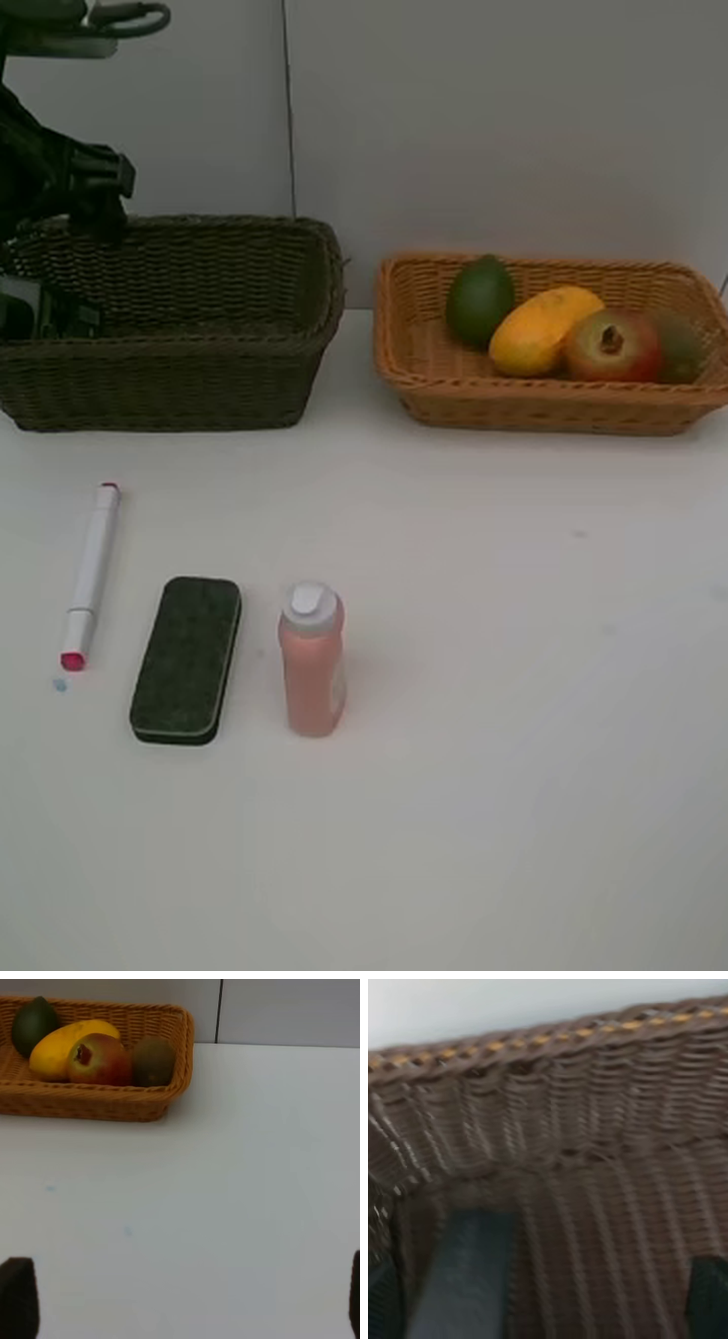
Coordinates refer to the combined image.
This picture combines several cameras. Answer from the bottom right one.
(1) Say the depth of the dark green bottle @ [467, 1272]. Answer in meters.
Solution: approx. 0.147 metres
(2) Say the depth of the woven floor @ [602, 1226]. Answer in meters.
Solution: approx. 0.219 metres
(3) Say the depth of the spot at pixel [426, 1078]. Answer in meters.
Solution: approx. 0.156 metres
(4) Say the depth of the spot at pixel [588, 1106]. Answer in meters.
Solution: approx. 0.194 metres
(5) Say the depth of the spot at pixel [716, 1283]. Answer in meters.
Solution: approx. 0.090 metres
